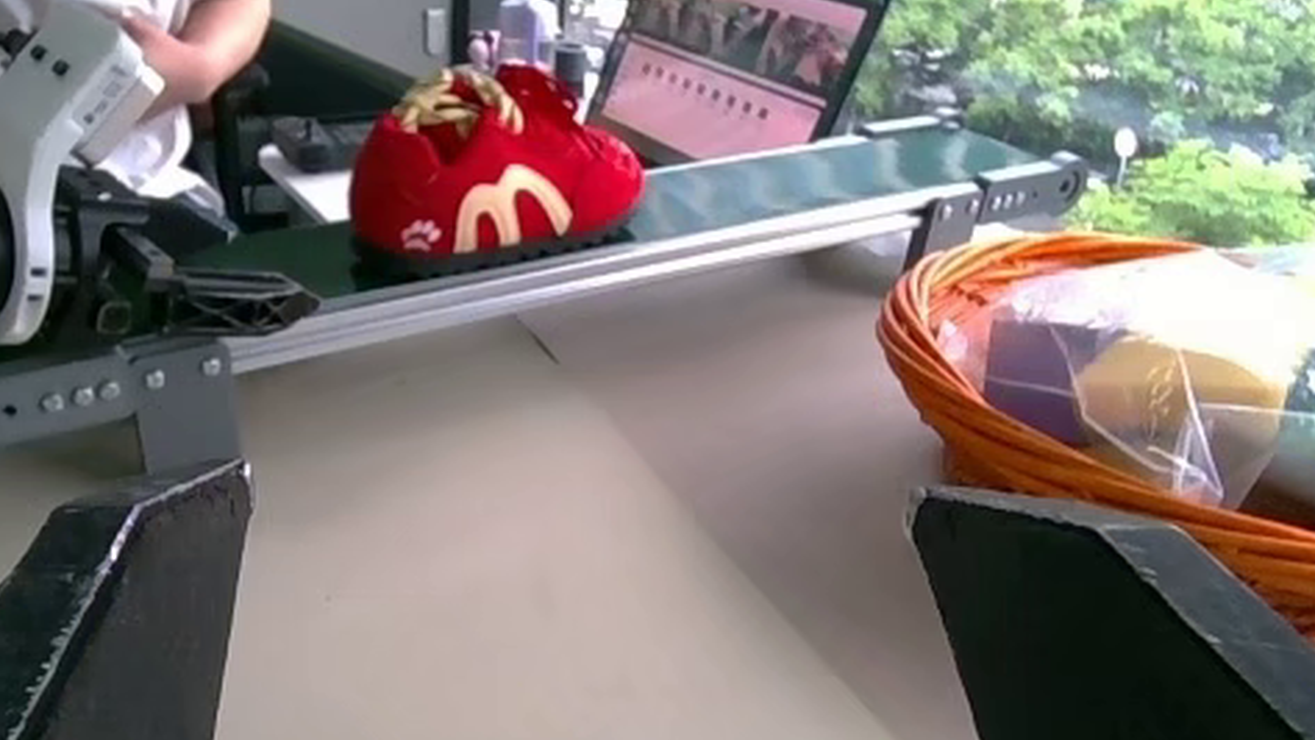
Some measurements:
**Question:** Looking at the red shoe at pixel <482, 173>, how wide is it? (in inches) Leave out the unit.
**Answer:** 3.5

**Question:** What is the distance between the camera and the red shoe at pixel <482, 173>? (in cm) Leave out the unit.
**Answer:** 48.8

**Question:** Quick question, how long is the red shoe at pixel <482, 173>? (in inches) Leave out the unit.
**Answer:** 5.0

